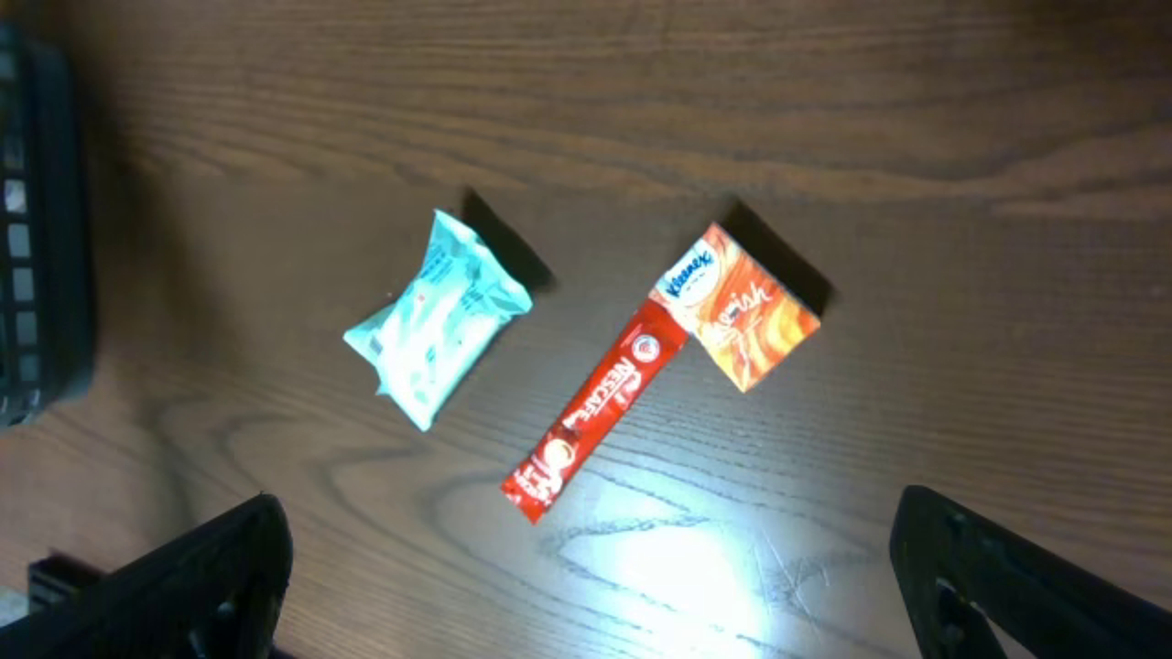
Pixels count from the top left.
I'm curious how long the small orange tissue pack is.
0.069 m.
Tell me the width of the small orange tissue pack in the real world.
0.047 m.
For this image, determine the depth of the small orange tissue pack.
0.294 m.
